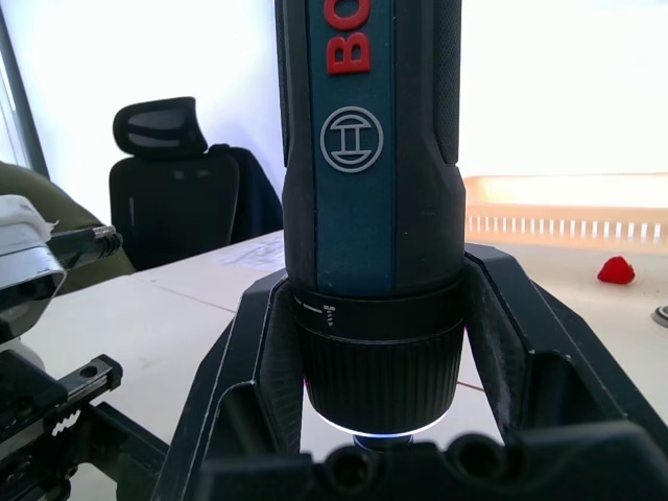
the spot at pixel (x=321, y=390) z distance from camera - 0.087 m
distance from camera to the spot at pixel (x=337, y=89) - 0.069 m
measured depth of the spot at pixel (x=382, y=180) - 0.071 m
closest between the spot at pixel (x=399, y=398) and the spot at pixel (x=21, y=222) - The spot at pixel (x=399, y=398)
